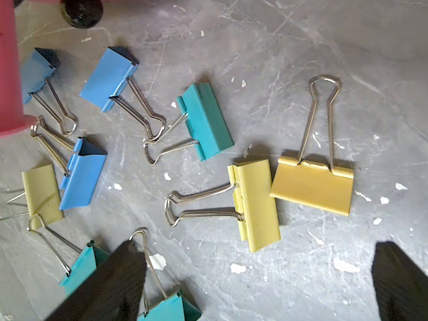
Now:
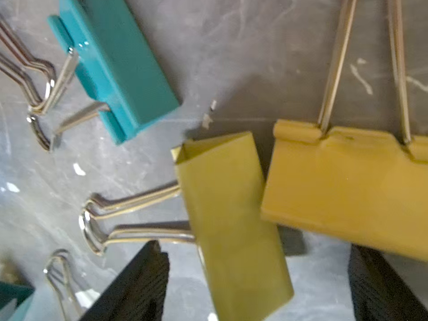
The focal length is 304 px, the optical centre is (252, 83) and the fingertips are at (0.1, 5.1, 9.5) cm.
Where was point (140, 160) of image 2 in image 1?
[206, 172]
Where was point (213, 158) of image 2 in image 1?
[251, 167]
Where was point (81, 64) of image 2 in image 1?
[188, 120]
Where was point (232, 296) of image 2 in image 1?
[254, 229]
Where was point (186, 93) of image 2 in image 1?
[237, 140]
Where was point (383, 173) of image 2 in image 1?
[321, 179]
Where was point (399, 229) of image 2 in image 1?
[324, 200]
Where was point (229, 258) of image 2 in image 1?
[255, 213]
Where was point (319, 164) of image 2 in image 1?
[296, 174]
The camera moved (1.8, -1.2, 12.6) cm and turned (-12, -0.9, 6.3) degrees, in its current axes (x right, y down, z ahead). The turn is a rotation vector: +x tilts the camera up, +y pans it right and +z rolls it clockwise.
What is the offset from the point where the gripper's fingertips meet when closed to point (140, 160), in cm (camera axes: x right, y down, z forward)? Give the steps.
Match in image 1: (206, 172)
Lens distortion: small
Corrected for the turn = (206, 172) rotated by (12, 0.9, -6.3) degrees = (219, 110)
Parallax in x = 219 - 140 = 79 px
Pixels from centre = 219 - 252 = -33 px
Depth = (focal length · move right - pixels from centre · move ahead) / parallax = (304 · 1.8 - (-33) · 12.6) / 79 = (547.2 - (-415.8)) / 79 = 963 / 79 = 12.2 cm
Right of the camera ≈ -4.5 cm
Down from the camera ≈ 2.9 cm
Offset = (right, down, depth) - fingertips = (-4.5, 2.9, 12.2) - (0.1, 5.1, 9.5) = (-4.6, -2.2, 2.7) cm
Between the fingers? no
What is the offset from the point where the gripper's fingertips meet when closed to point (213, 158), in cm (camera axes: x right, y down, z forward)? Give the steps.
Match in image 1: (251, 167)
Lens distortion: small, but non-square pixels can throw off triangulation
Depth ≈ 8.9 cm
Right of the camera ≈ -1.1 cm
Down from the camera ≈ 2.0 cm
Offset = (right, down, depth) - fingertips = (-1.1, 2.0, 8.9) - (0.1, 5.1, 9.5) = (-1.2, -3.1, -0.6) cm
Between the fingers? no
